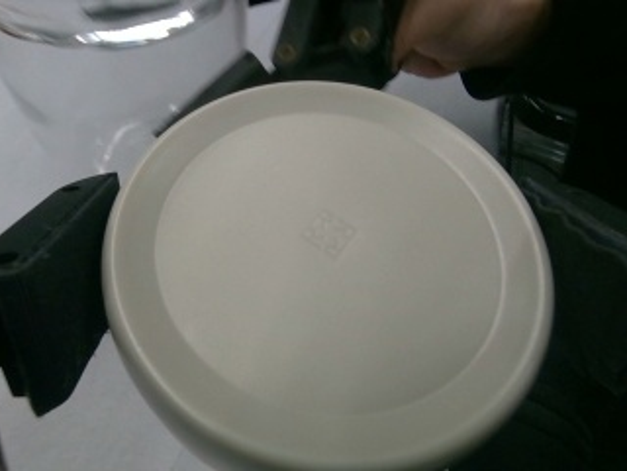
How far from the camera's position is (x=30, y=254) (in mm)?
62

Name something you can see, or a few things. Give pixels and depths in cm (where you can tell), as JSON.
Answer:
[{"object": "round white lid", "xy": [328, 275], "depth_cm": 7.6}, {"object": "jar", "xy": [104, 67]}]

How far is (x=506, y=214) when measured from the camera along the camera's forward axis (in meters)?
0.084

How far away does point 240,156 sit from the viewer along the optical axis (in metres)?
0.086

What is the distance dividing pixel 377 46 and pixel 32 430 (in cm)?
20.7

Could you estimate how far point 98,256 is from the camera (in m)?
0.078

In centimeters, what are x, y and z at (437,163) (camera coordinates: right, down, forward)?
(2.6, -1.5, 8.9)

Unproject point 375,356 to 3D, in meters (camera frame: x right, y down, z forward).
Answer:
(0.010, 0.020, 0.070)

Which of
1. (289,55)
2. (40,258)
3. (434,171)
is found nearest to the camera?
(40,258)

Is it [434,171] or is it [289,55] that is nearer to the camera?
[434,171]

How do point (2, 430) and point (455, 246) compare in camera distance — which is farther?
point (2, 430)

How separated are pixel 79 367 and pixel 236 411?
32mm

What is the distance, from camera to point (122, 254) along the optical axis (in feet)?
0.237

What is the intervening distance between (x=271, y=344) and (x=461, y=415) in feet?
0.100

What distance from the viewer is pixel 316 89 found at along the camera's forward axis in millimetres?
93

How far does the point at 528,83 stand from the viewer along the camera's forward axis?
234 mm

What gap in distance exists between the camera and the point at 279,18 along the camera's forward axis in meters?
0.366

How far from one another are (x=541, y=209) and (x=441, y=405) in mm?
44
